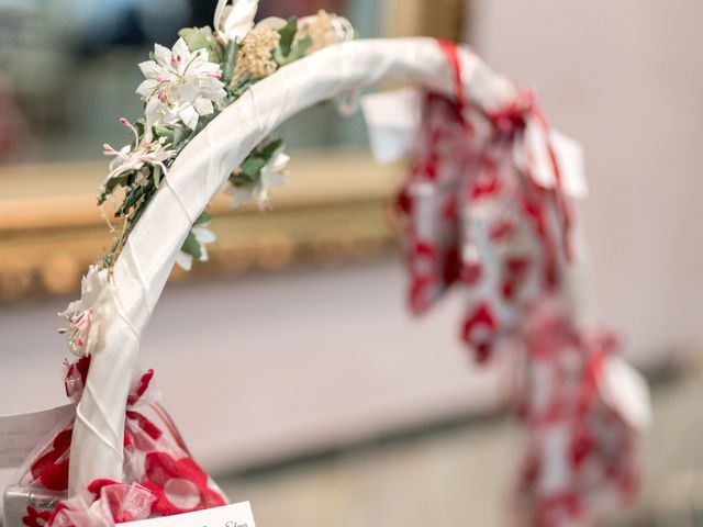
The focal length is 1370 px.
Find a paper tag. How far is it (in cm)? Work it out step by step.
Pixel: (392, 122)
Edges: (385, 163), (398, 90)
Apparent size = √((398 − 385)² + (163 − 90)²) = 74 px
Actual size ≈ 5.1 cm
Depth = focal length × actual size / apparent size = 1370 × 5.1 / 74 = 94.4 cm
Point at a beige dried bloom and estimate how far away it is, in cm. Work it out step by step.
Pixel: (324, 30)
Edges: (298, 32), (353, 29)
Apparent size = √((353 − 298)² + (32 − 29)²) = 55 px
Actual size ≈ 3.1 cm
Depth = focal length × actual size / apparent size = 1370 × 3.1 / 55 = 77.2 cm
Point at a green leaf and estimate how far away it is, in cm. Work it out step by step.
Pixel: (202, 42)
Edges: (182, 29), (222, 57)
Apparent size = √((222 − 182)² + (57 − 29)²) = 49 px
Actual size ≈ 2.5 cm
Depth = focal length × actual size / apparent size = 1370 × 2.5 / 49 = 69.9 cm
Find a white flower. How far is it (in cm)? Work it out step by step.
Pixel: (179, 86)
Edges: (146, 114), (209, 60)
Apparent size = √((209 − 146)² + (114 − 60)²) = 83 px
Actual size ≈ 4.1 cm
Depth = focal length × actual size / apparent size = 1370 × 4.1 / 83 = 67.7 cm
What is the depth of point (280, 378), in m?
1.409
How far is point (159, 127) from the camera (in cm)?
67.2
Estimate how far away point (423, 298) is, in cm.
99.8
